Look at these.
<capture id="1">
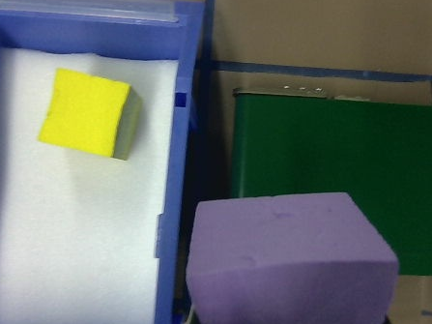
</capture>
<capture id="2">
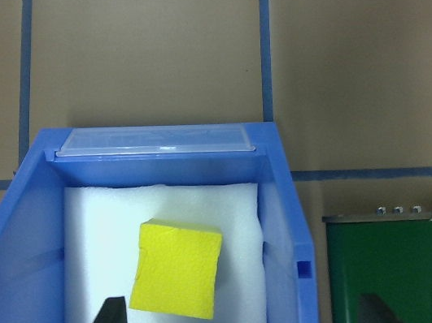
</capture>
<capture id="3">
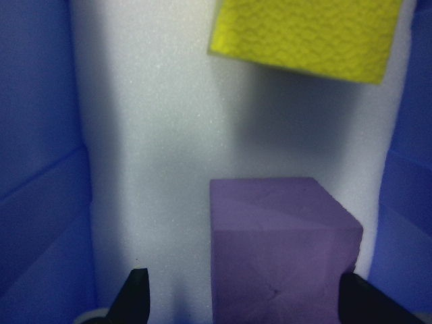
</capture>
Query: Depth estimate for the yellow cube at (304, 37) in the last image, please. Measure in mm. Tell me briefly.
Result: The camera is 99 mm from the yellow cube at (304, 37) in the last image.
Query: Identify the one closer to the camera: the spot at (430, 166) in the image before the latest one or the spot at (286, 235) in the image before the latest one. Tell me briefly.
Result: Closer: the spot at (286, 235) in the image before the latest one
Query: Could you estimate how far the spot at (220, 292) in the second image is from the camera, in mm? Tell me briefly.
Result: The camera is 322 mm from the spot at (220, 292) in the second image.
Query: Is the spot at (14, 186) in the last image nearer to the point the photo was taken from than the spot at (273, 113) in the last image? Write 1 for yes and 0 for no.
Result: 1
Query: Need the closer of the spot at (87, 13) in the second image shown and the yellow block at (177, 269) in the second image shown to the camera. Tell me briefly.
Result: That's the yellow block at (177, 269) in the second image shown.
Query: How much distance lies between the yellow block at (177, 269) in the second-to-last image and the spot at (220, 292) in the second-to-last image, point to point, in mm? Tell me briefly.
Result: Best guess: 76 mm.
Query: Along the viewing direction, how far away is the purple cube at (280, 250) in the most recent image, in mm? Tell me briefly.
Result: Maybe 123 mm.
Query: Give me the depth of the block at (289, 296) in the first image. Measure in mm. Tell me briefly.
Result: Roughly 128 mm from the viewpoint.
